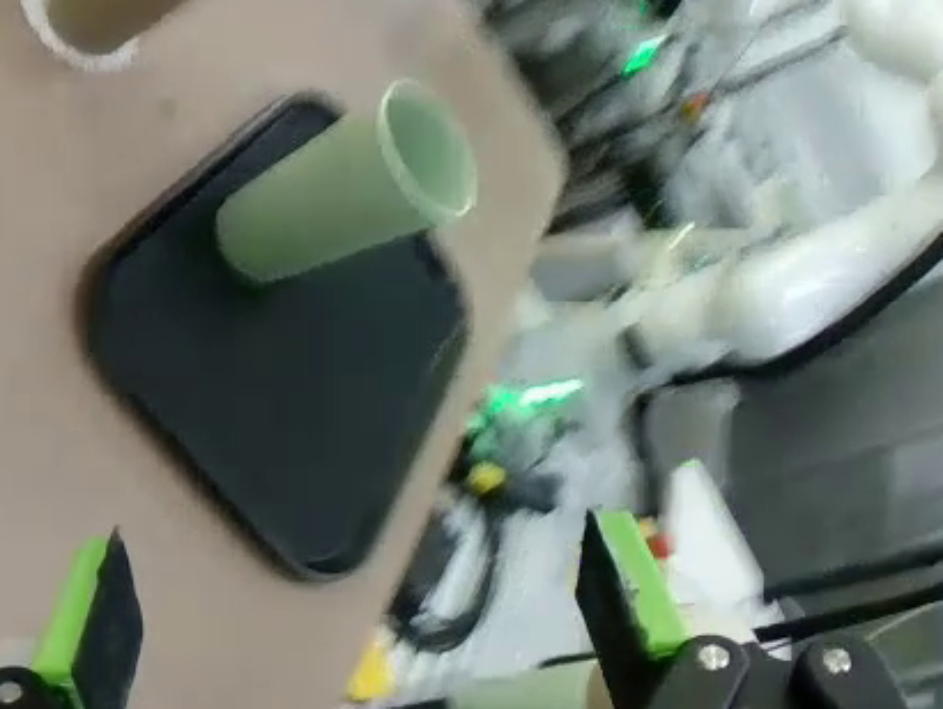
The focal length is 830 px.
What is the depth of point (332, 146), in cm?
47.6
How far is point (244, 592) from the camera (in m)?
0.47
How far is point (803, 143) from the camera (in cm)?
229.1
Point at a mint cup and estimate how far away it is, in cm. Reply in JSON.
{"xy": [389, 176], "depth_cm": 45.3}
